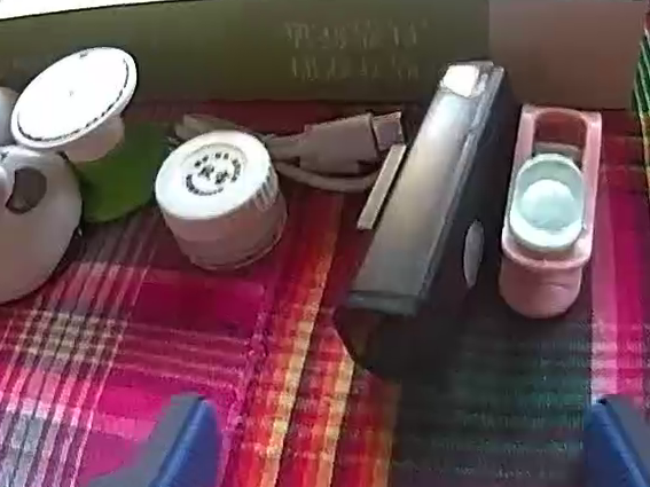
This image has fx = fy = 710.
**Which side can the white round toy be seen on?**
left

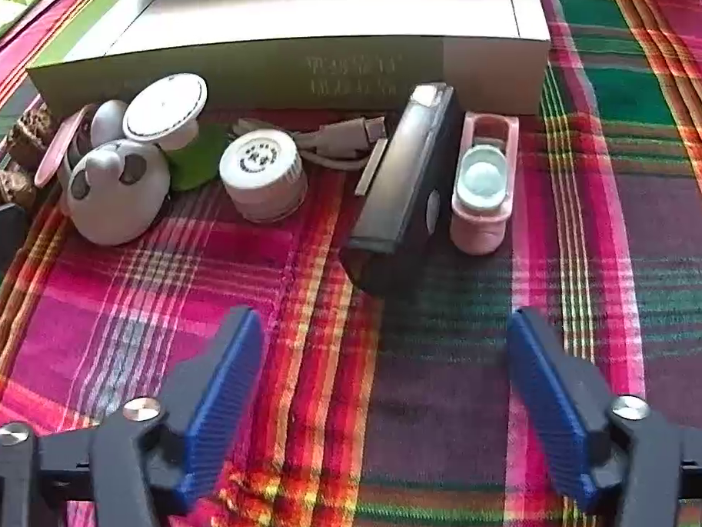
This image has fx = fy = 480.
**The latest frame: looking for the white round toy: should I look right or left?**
left

